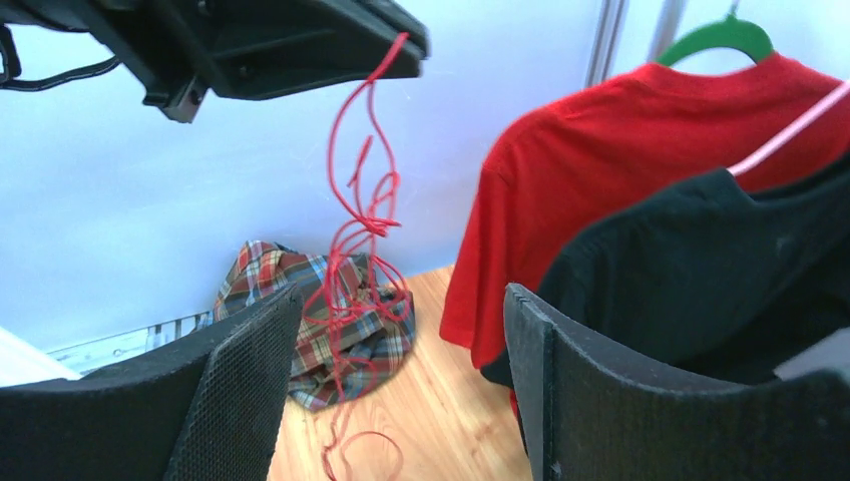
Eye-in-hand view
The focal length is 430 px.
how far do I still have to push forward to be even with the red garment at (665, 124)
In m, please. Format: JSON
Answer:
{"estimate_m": 0.267}
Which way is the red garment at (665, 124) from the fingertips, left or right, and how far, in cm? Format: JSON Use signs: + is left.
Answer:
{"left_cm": -23.8}
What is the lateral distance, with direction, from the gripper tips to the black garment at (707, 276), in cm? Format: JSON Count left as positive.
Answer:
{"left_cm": -25.4}
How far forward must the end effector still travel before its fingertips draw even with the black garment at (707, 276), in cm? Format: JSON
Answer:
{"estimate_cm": 13.4}
